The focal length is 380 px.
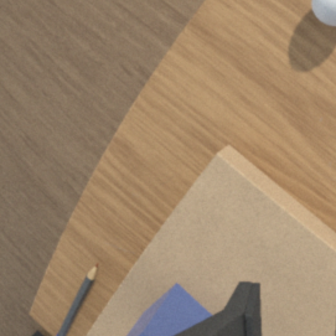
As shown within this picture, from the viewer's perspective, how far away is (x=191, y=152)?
22.9 centimetres

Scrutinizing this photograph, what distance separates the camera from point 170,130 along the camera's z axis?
232 mm

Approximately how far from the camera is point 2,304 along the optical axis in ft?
5.505

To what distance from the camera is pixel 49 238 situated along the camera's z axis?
4.660ft

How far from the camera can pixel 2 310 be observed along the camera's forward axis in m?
1.694

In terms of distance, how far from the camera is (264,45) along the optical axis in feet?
0.650

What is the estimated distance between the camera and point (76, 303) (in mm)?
292

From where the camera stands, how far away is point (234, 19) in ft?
0.661

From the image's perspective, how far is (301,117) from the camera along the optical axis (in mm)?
198
